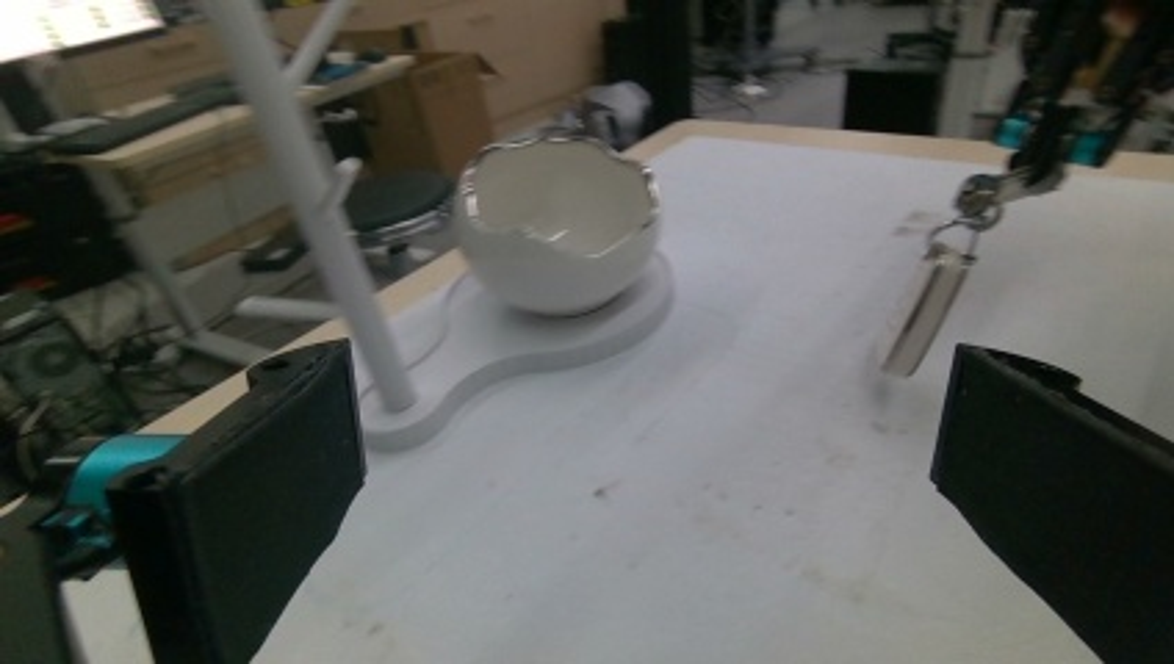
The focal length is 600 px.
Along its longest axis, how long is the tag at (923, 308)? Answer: Looks like 6.9 cm.
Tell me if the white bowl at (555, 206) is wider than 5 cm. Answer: Yes
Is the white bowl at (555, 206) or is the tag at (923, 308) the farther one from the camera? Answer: It's the white bowl.
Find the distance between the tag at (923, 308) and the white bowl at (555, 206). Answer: Looks like 25.0 cm.
